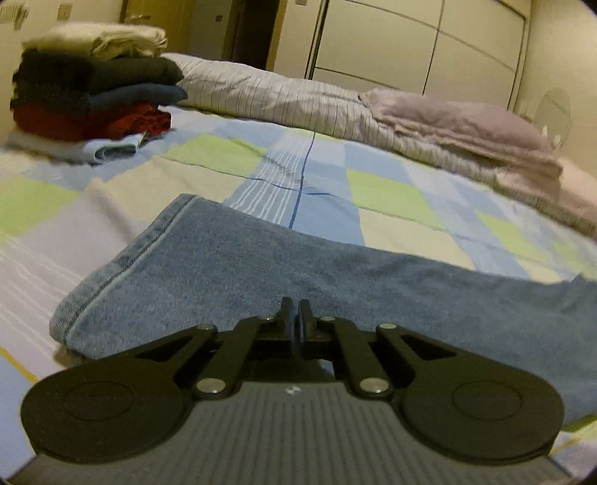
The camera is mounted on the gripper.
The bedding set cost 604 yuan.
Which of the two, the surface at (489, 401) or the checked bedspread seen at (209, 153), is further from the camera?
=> The checked bedspread seen at (209, 153).
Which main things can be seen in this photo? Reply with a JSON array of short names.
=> ["gripper", "denim garment", "bed", "checked bedspread", "pile of clothes", "striped duvet", "pillow", "wardrobe", "door"]
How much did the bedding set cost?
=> The bedding set cost 604 yuan.
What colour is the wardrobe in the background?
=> The wardrobe is off-white.
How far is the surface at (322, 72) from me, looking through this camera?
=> 170.9 cm.
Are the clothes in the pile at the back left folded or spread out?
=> Folded and stacked
